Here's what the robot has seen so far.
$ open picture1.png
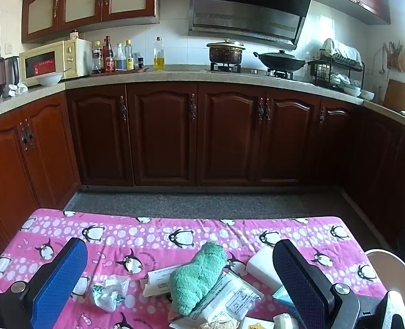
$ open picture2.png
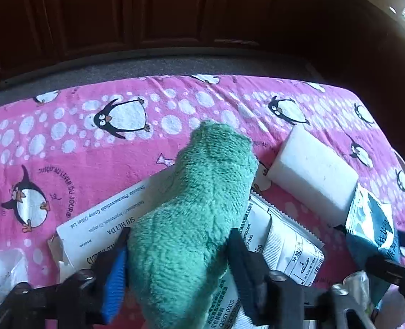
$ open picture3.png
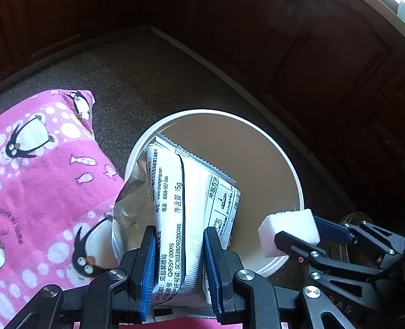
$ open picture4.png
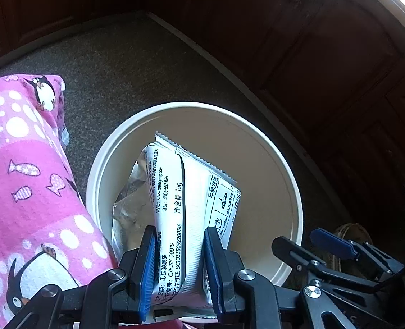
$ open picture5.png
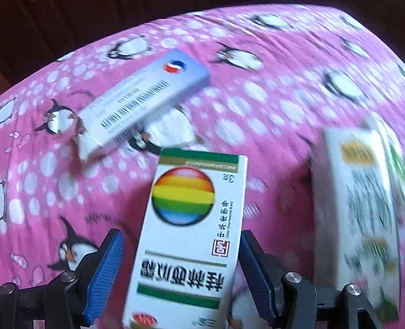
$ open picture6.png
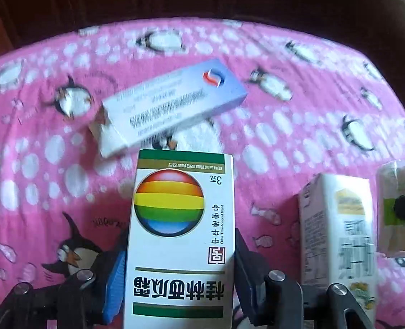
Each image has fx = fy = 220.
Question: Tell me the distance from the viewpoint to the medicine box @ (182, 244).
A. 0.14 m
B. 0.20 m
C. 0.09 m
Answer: C

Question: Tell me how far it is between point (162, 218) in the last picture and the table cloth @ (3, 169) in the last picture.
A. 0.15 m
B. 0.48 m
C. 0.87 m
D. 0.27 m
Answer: A

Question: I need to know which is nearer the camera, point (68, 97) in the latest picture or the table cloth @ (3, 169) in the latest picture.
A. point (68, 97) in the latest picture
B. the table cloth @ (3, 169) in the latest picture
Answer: B

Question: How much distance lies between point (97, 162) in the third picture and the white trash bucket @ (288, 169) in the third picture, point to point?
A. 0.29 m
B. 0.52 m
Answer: A

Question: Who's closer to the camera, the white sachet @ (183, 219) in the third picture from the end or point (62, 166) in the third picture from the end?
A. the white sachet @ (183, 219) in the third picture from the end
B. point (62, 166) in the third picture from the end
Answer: A

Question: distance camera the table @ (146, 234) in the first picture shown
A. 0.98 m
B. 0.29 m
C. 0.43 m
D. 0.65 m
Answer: C

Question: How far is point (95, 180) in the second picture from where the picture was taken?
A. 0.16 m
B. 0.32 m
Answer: A

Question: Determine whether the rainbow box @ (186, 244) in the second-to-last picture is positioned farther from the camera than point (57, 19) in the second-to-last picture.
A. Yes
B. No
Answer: B

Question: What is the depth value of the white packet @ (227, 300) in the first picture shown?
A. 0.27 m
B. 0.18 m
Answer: A

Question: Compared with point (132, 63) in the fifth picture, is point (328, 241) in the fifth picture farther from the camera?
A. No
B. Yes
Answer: A

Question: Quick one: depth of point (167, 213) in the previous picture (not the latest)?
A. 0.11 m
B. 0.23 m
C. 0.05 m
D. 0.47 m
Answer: A

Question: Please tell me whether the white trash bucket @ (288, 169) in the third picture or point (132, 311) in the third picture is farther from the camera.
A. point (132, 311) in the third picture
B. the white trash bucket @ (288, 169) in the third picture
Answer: B

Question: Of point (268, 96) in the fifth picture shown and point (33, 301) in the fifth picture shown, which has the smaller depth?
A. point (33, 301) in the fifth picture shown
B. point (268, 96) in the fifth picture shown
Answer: A

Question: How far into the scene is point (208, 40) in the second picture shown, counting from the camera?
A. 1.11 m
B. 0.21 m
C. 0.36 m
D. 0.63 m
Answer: A

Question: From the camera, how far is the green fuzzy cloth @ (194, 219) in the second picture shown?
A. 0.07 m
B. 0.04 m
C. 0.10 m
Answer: C

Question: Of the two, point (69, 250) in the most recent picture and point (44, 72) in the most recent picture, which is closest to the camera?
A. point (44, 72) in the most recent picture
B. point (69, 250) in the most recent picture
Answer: B

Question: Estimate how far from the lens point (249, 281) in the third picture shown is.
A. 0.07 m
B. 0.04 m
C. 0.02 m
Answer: A

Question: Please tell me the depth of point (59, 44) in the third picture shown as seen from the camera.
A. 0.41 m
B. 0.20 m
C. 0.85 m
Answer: C

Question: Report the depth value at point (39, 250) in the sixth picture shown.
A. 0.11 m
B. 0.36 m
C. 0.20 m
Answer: A

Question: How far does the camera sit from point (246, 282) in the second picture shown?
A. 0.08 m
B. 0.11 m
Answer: A

